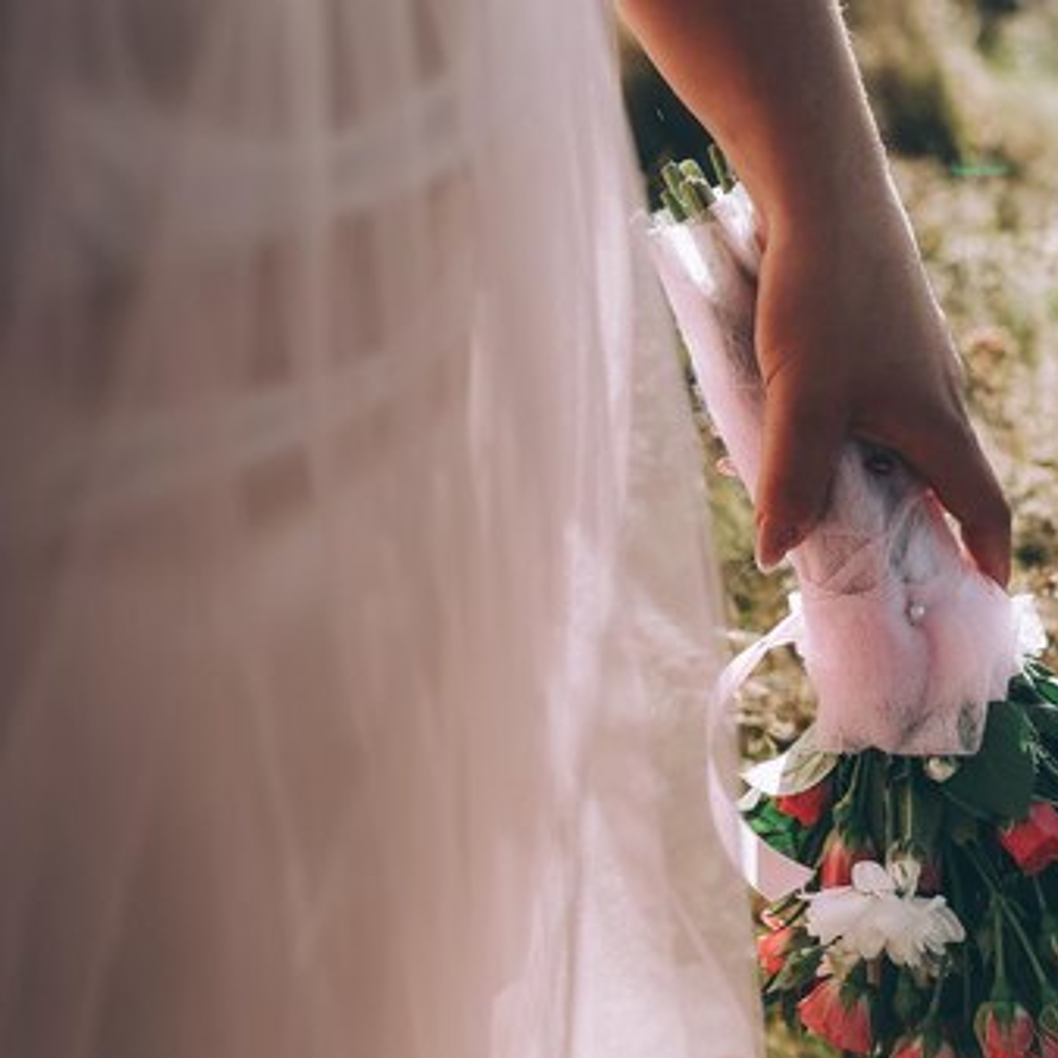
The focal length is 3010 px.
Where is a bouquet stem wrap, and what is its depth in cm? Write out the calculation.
Location: (865, 546)
Edges: (671, 220), (965, 752)
Apparent size = sqrt((965 - 671)**2 + (752 - 220)**2) = 608 px
Actual size ~ 20.6 cm
Depth = focal length * actual size / apparent size = 3010 * 20.6 / 608 = 102.0 cm
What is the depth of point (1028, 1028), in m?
1.05
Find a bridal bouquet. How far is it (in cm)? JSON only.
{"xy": [953, 780], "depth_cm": 104.0}
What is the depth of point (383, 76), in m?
0.86
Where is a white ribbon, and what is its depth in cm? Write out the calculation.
Location: (724, 802)
Edges: (743, 649), (755, 890)
Apparent size = sqrt((755 - 743)**2 + (890 - 649)**2) = 241 px
Actual size ~ 9.0 cm
Depth = focal length * actual size / apparent size = 3010 * 9.0 / 241 = 112.4 cm
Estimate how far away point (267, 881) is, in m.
0.84
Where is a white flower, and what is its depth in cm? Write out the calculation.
Location: (884, 921)
Edges: (809, 903), (962, 937)
Apparent size = sqrt((962 - 809)**2 + (937 - 903)**2) = 157 px
Actual size ~ 5.5 cm
Depth = focal length * actual size / apparent size = 3010 * 5.5 / 157 = 105.4 cm
